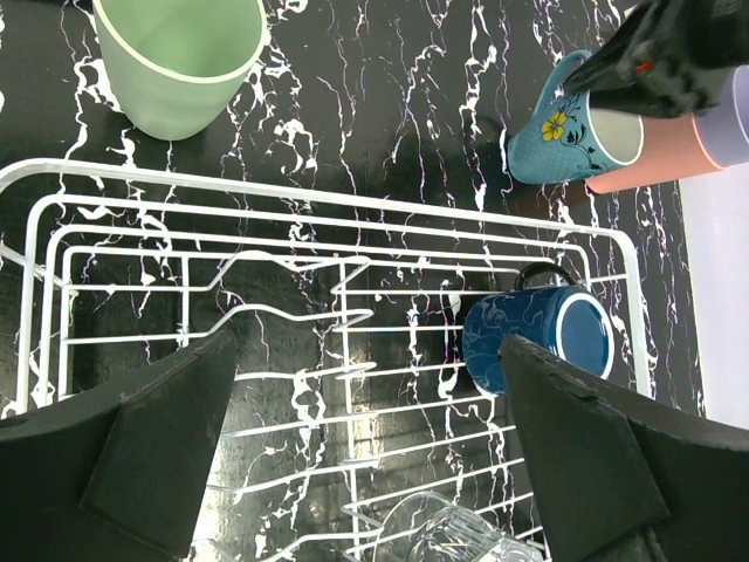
Would a leftward swipe starting at the teal cup at (178, 57), as seen by the camera, head toward the dark blue cup at (563, 319)?
=> no
If a hand at the photo's centre reaches for the dark blue cup at (563, 319), does it go right or left?
=> right
If this photo were flipped left to right, which half would the teal cup at (178, 57) appear in, left or right?
=> right
